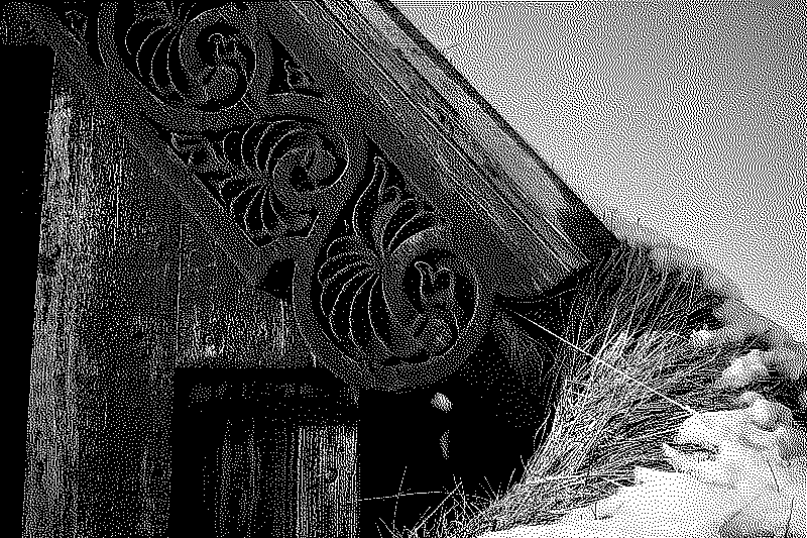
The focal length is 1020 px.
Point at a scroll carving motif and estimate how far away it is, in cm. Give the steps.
Pixel: (393, 277)
Edges: (377, 153), (404, 359)
Size in the image = sqrt((404 - 377)^2 + (359 - 153)^2) = 208 px
Real size: about 40.0 cm
Distance = focal length * real size / size in the image = 1020 * 40.0 / 208 = 196.2 cm
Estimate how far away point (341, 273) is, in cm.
196.4
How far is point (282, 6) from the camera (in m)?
2.012
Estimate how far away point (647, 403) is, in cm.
194.4
